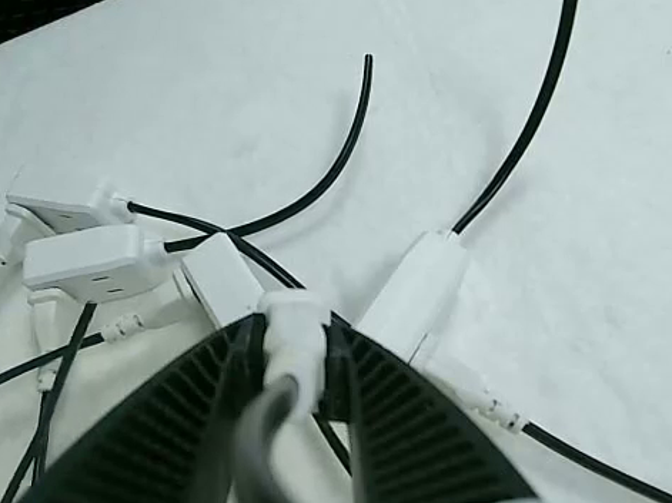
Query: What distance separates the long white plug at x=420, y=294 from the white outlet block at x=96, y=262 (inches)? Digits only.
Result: 4.7
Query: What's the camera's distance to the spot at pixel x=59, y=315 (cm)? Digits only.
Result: 24.0
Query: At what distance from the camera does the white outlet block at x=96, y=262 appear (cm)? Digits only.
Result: 23.9
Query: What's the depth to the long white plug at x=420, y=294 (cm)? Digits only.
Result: 21.4
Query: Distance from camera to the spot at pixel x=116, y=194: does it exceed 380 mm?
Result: no
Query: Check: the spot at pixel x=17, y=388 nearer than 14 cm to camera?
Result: no
